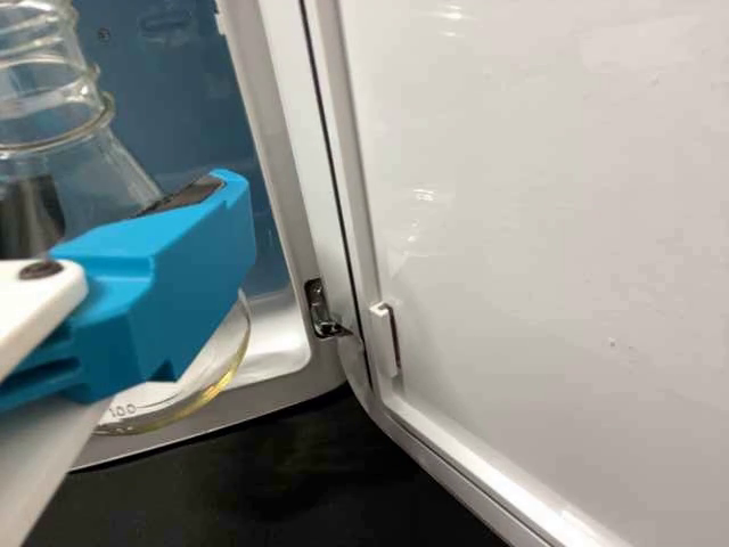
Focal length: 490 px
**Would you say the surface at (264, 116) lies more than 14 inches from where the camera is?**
No

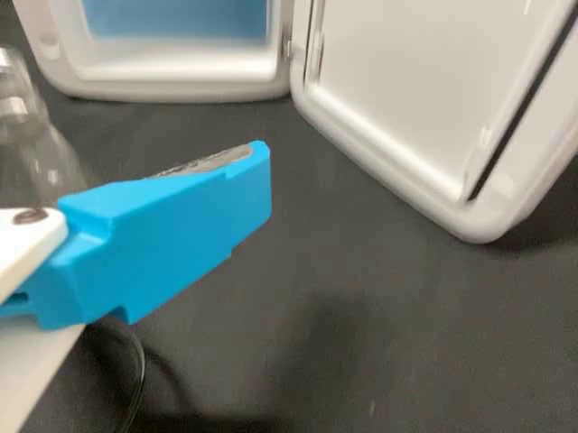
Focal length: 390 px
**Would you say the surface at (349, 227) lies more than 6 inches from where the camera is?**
Yes

